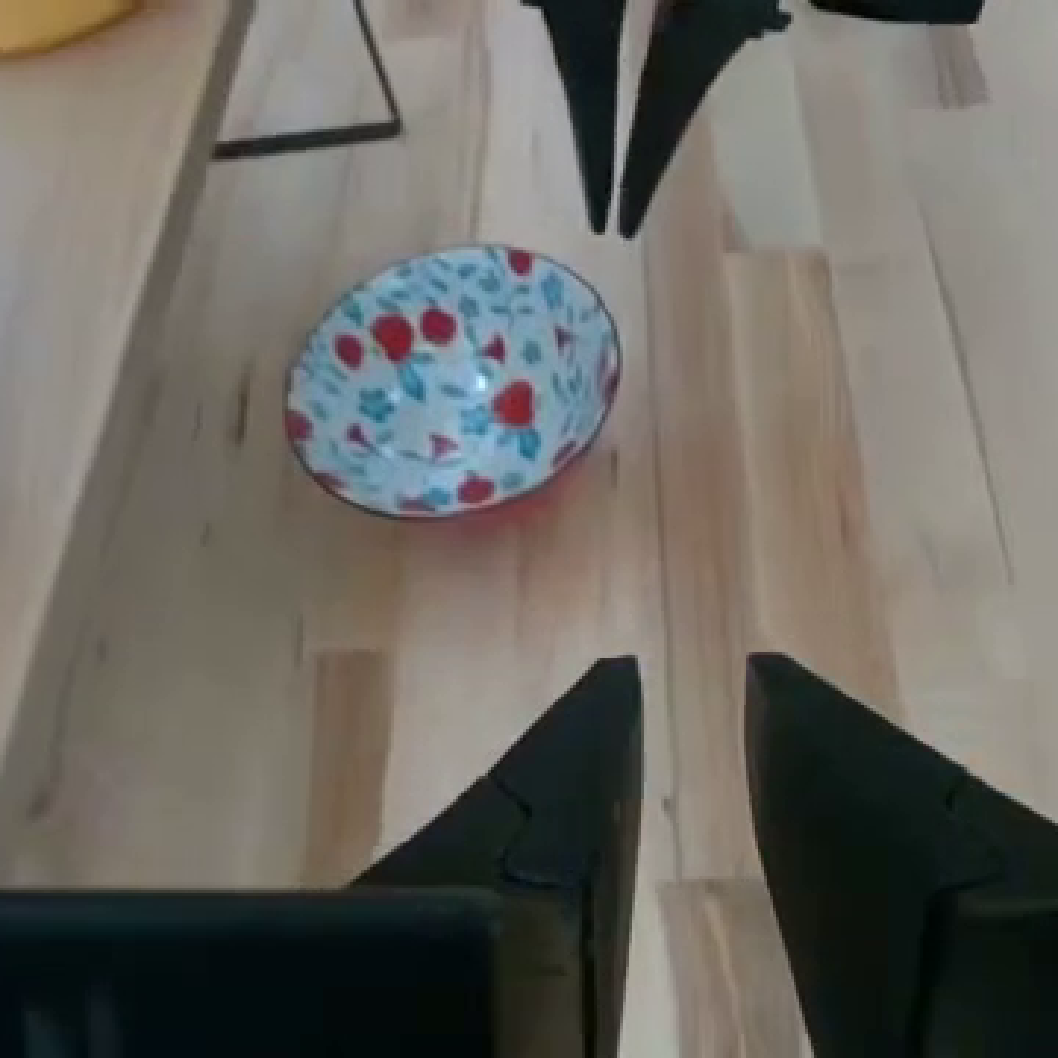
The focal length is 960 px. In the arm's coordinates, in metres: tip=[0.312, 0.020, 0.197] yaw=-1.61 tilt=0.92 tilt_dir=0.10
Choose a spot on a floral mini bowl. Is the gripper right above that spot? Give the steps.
Floral mini bowl: at (451, 392)
Going straight down, the gripper lands at: (774, 963)
Gap right in the image ≈ -0.108 m
Gap up in the image ≈ 0.212 m
Image right, in the arm's axes = (cos(yaw), sin(yaw)) = (cos(-1.61), sin(-1.61)) = (-0.039, -0.999)
Image up, in the arm's axes = (-sin(yaw), cos(yaw)) = (0.999, -0.039)
Move = gap right × image right + gap up × image up = -0.108 × (-0.039, -0.999) + 0.212 × (0.999, -0.039) = (0.216, 0.100) m
New position = tip + move = (0.312, 0.020) + (0.216, 0.100) = (0.528, 0.120) m
Length of the move = √(0.216² + 0.100²) = 0.238 m
Lined up (within 0.02 m)? 0.238 ≥ 0.02, so no
